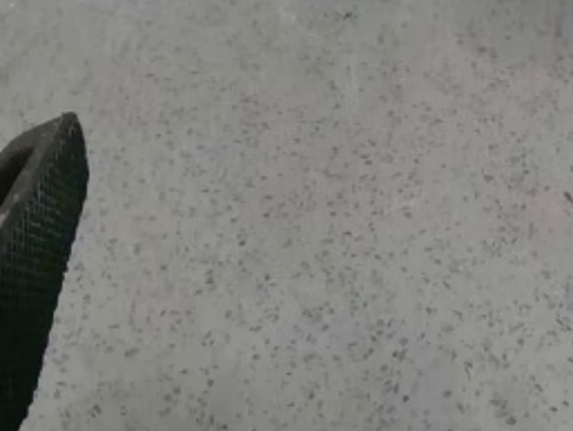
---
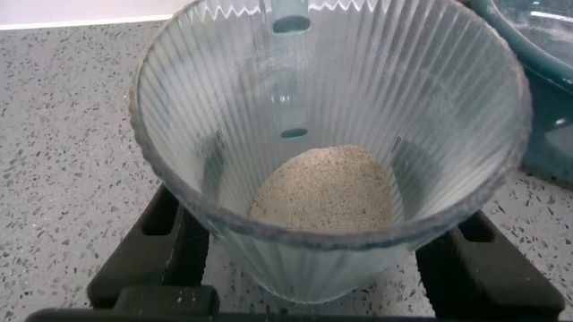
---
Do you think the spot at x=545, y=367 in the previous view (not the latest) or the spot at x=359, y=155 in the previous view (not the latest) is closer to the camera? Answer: The spot at x=545, y=367 in the previous view (not the latest)
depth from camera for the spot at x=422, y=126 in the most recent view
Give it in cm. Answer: About 11.2 cm
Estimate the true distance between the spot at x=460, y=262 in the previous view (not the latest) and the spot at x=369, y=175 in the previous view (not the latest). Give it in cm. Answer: About 6.7 cm
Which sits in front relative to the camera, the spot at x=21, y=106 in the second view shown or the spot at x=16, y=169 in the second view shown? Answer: The spot at x=16, y=169 in the second view shown
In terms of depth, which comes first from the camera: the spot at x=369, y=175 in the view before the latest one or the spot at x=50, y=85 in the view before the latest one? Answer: The spot at x=369, y=175 in the view before the latest one
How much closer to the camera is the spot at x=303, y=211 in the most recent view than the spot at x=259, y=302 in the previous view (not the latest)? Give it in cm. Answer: 16.4 cm
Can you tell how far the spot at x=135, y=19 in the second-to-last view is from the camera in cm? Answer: About 47.7 cm
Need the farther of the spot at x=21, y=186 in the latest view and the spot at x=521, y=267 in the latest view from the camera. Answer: The spot at x=21, y=186 in the latest view
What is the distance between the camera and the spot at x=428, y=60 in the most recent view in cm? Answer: About 10.1 cm
